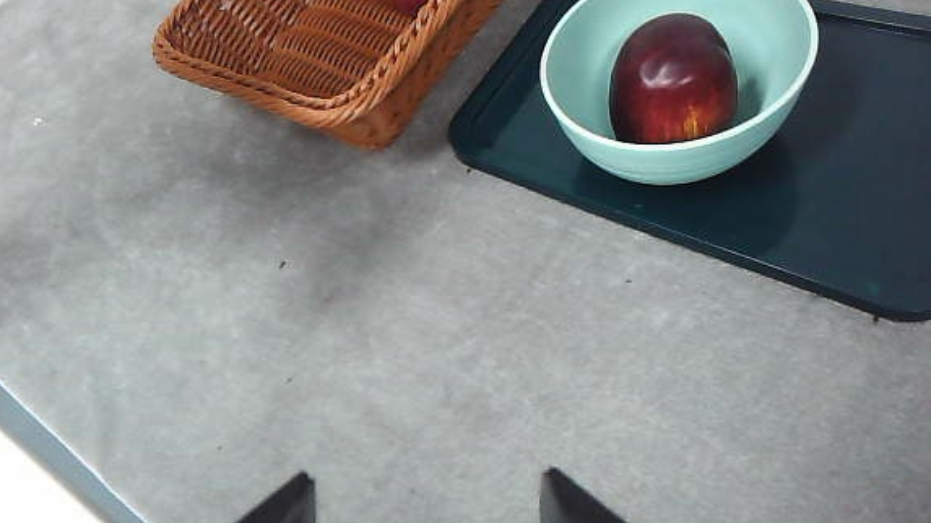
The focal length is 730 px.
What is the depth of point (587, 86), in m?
0.38
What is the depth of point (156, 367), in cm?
42.2
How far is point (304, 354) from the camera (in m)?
0.39
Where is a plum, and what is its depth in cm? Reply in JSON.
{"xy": [671, 78], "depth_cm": 32.8}
